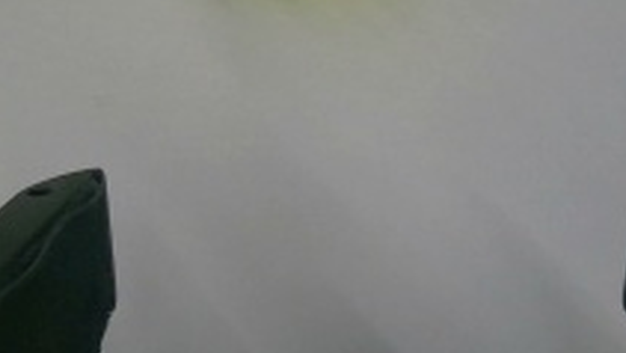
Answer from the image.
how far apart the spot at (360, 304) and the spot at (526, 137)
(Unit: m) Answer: Around 0.069 metres.
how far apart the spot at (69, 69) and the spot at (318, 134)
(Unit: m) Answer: Around 0.064 metres.
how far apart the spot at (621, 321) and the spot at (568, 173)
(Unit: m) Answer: Around 0.040 metres.
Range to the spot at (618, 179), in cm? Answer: Around 16.7 centimetres.
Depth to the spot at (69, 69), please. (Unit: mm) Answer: Around 160 millimetres.
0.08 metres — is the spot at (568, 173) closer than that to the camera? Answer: Nope.
